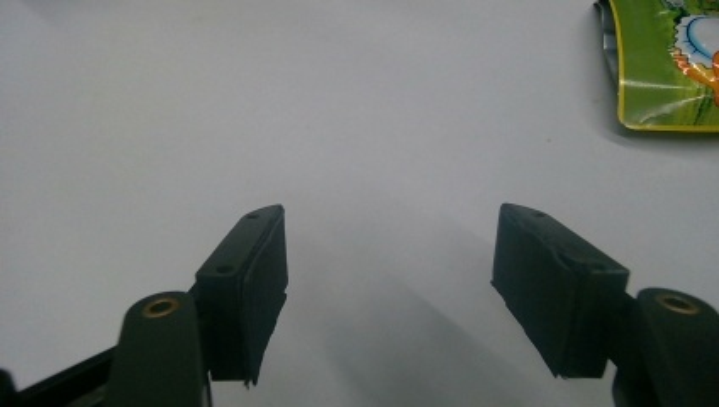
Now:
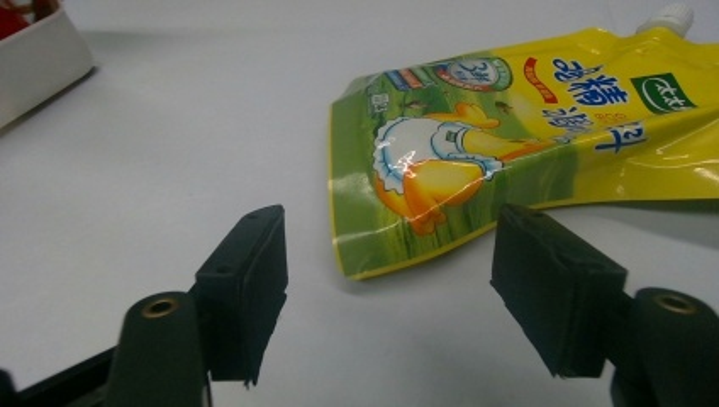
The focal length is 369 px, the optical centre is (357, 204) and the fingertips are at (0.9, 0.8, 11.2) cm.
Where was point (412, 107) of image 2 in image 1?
[713, 11]
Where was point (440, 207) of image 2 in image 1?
out of view
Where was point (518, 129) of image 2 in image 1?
out of view
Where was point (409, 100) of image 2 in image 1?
[707, 7]
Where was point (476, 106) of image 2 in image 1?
out of view
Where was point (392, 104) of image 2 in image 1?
[689, 5]
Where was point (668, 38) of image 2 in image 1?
out of view
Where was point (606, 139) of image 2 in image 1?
out of view
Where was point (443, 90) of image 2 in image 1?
out of view
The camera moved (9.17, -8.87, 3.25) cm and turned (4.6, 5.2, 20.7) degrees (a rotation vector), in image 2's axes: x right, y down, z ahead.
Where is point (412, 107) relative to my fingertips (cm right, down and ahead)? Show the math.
Same point in image 1: (713, 11)
Lens distortion: small
With the camera's turn undone = (713, 11) rotated by (-4.6, -5.2, -20.7) degrees = (566, -35)
Shift in x = 566 - 412 = 154 px
Pixels from centre = 566 - 357 = 209 px
Depth = (focal length × move right - pixels from centre × move ahead) / shift = (369 × 9.17 - 209 × 3.25) / 154 = (3383.73 - 679.25) / 154 = 2704.48 / 154 = 17.6 cm
Right of the camera = (x - centre x) × depth / focal length = (412 - 357) × 17.6 / 369 = 2.6 cm
Down from the camera = (y - centre y) × depth / focal length = (107 - 204) × 17.6 / 369 = -4.6 cm
From the fingertips = (right, down, depth) - fingertips = (2.6, -4.6, 17.6) - (0.9, 0.8, 11.2) = (1.7, -5.4, 6.4) cm
Between the fingers? no
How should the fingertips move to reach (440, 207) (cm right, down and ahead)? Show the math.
Same point in image 1: out of view, so can't triangulate
Depth ≈ 13.9 cm
Right of the camera = (x - centre x) × depth / focal length = (440 - 357) × 13.9 / 369 = 3.1 cm
Down from the camera = (y - centre y) × depth / focal length = (207 - 204) × 13.9 / 369 = 0.1 cm
From the fingertips = (right, down, depth) - fingertips = (3.1, 0.1, 13.9) - (0.9, 0.8, 11.2) = (2.2, -0.7, 2.7) cm
Between the fingers? no
